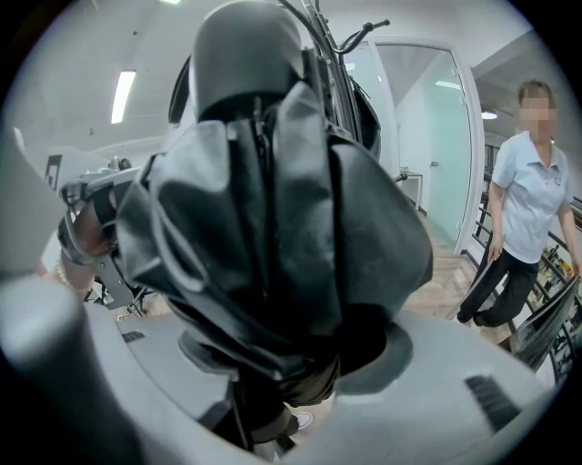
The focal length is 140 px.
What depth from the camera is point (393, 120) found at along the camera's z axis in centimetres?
91.1

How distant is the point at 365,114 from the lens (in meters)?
0.26

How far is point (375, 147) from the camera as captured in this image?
28.6 centimetres

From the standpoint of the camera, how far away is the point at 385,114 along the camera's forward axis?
92.6 cm

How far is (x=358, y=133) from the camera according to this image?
0.27 m

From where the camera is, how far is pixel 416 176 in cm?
210.6

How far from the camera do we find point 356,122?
0.25 meters

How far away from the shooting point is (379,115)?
95.7cm
